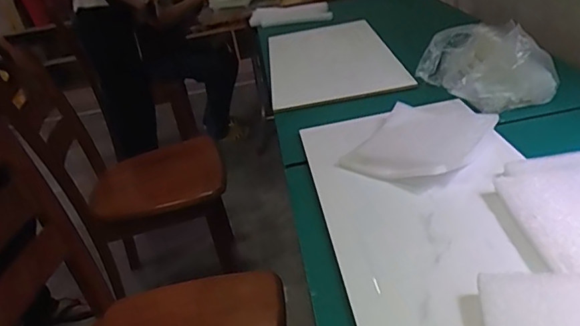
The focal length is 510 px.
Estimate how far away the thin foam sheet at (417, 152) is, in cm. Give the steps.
Edges: (338, 165), (498, 116)
Real size: about 26.6 cm
Size in the image = sqrt((498 - 338)^2 + (165 - 116)^2) = 167 px
Distance from the camera = focal length * real size / size in the image = 510 * 26.6 / 167 = 81.2 cm
